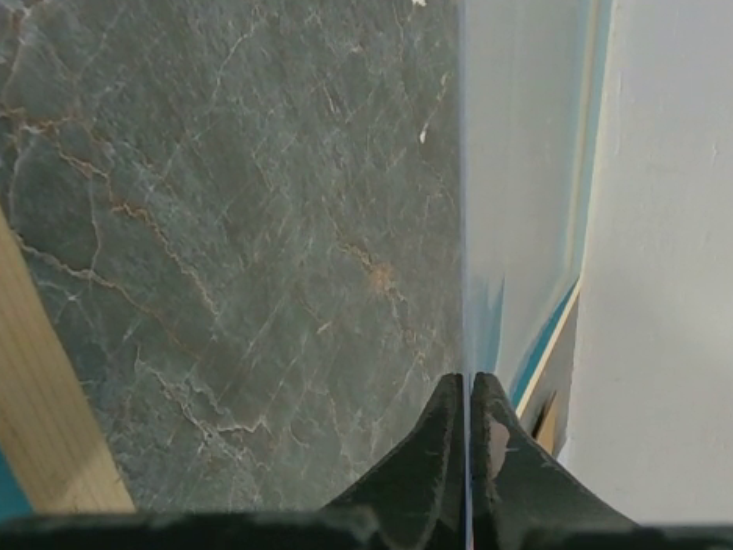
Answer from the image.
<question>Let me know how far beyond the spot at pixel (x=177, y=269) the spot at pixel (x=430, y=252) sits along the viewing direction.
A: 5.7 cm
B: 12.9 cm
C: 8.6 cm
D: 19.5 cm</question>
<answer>B</answer>
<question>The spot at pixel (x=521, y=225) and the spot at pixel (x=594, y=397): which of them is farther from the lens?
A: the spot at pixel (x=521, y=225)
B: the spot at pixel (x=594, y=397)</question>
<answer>B</answer>
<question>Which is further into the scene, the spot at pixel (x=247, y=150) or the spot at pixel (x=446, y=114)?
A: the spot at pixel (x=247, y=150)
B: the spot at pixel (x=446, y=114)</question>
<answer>B</answer>
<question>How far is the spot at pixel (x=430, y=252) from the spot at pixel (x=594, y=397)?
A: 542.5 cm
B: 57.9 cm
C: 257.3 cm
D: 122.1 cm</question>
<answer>B</answer>
